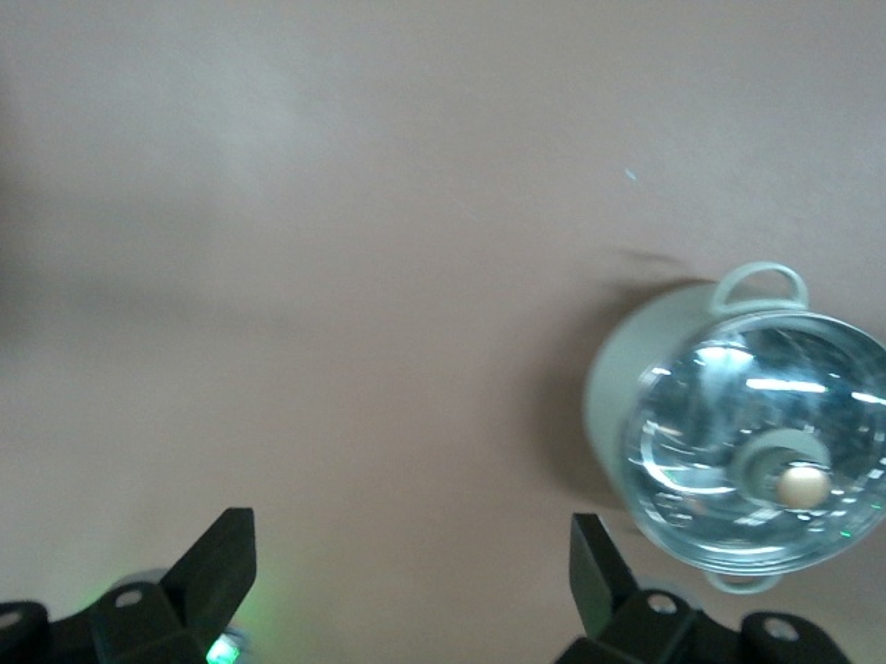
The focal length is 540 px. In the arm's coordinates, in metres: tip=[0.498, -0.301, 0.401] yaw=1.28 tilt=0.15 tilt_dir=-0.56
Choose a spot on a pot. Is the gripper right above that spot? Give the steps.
Pot: at (737, 401)
Spot straight below the gripper: (452, 307)
Offset right in the picture ≈ 0.239 m
Offset up in the picture ≈ -0.059 m
Picture right, in the arm's axes = (cos(yaw), sin(yaw)) = (cos(1.28), sin(1.28)) = (0.287, 0.958)
Picture up, in the arm's axes = (-sin(yaw), cos(yaw)) = (-0.958, 0.287)
Move = offset right * picture right + offset up * picture up = 0.239 * (0.287, 0.958) + (-0.059) * (-0.958, 0.287) = (0.125, 0.212) m
Goal = tip + move = (0.498, -0.301) + (0.125, 0.212) = (0.623, -0.089) m
Distance to move = sqrt(0.125^2 + 0.212^2) = 0.246 m
Lined up (within 0.02 m)? 0.246 >= 0.02, so no
